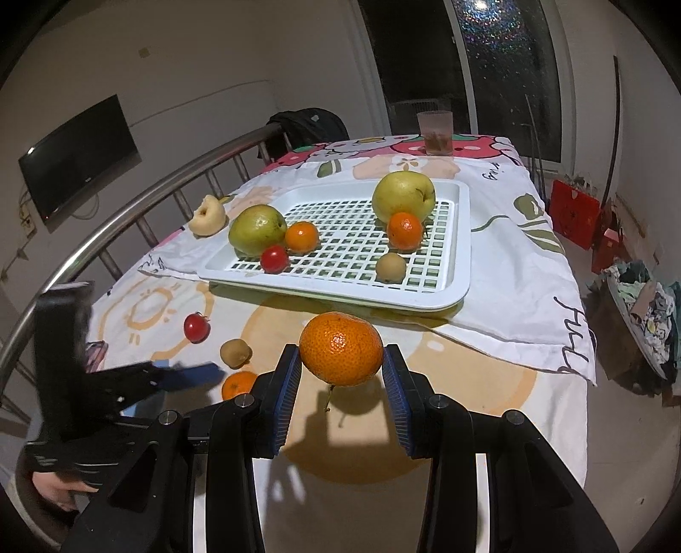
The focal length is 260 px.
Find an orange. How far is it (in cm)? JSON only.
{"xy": [341, 348], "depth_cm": 10.4}
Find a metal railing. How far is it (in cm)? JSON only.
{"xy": [204, 166], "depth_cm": 68.0}
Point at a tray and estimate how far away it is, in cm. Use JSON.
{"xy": [339, 271], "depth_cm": 27.1}
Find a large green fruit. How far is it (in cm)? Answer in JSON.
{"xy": [258, 227], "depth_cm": 29.6}
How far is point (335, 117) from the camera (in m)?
1.105
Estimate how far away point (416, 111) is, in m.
1.721
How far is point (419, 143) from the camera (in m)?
0.661
